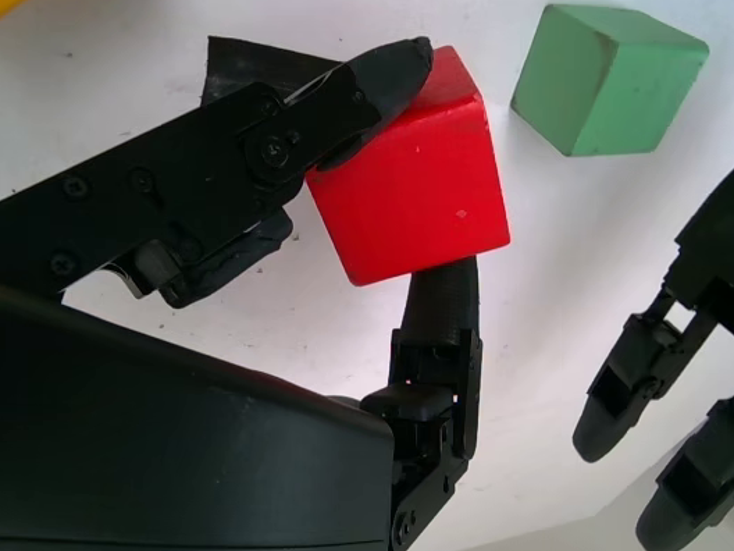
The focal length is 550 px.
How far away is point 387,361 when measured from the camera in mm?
361

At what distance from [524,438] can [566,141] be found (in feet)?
1.258

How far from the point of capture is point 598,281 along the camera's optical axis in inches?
15.31

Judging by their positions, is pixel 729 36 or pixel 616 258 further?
pixel 616 258

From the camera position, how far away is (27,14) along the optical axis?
6.48 inches

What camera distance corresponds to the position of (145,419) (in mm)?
58

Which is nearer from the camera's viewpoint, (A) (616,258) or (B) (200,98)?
(B) (200,98)

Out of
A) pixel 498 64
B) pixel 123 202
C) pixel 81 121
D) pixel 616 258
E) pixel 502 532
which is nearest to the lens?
pixel 123 202

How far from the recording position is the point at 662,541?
227 millimetres

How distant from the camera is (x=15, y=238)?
2.62 inches

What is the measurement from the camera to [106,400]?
2.16 inches

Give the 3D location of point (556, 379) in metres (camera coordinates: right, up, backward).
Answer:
(0.162, -0.089, -0.470)

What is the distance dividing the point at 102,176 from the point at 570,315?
38.3 centimetres

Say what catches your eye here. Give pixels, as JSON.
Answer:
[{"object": "red block", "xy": [416, 185]}]

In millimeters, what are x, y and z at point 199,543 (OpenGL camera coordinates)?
(-19, -31, -62)

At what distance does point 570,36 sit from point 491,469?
45.2 cm

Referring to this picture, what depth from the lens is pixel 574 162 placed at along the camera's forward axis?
29.7cm

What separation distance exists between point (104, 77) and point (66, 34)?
0.057 feet
